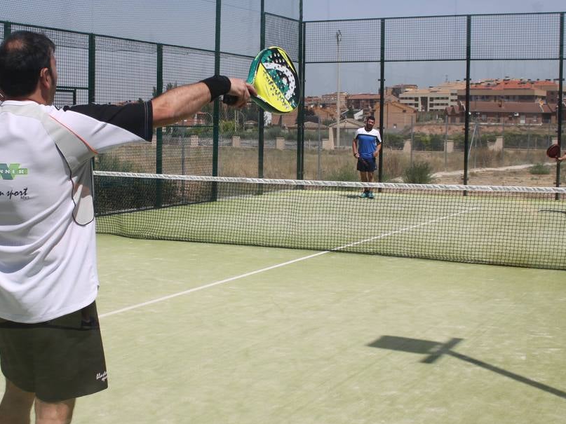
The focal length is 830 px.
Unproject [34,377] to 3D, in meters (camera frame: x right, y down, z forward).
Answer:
(-0.87, 0.58, 2.91)

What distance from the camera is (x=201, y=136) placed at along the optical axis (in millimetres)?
16014

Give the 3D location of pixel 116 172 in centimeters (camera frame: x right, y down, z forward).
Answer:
(-258, -61, 1284)

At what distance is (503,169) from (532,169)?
181 centimetres

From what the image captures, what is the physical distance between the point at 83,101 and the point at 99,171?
135cm

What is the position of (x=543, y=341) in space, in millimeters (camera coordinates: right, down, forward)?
(1893, 940, 6183)

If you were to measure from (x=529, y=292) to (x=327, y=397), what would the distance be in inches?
148

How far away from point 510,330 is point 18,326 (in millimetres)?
4536

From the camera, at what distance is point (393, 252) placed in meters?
10.4

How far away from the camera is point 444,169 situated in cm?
2670

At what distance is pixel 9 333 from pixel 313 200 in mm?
13926

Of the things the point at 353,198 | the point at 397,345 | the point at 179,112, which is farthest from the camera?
the point at 353,198

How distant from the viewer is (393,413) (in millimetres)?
4617

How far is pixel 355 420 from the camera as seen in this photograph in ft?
14.8

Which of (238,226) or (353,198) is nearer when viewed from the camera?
(238,226)

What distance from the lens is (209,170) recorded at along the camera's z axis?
16403mm

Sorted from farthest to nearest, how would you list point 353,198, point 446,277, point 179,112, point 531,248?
point 353,198
point 531,248
point 446,277
point 179,112

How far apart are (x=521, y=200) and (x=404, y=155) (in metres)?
9.53

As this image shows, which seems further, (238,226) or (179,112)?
(238,226)

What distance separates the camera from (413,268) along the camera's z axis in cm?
935

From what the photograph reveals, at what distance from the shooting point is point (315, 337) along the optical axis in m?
6.22

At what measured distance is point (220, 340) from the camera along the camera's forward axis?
6.12 meters

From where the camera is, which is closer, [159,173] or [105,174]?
[105,174]
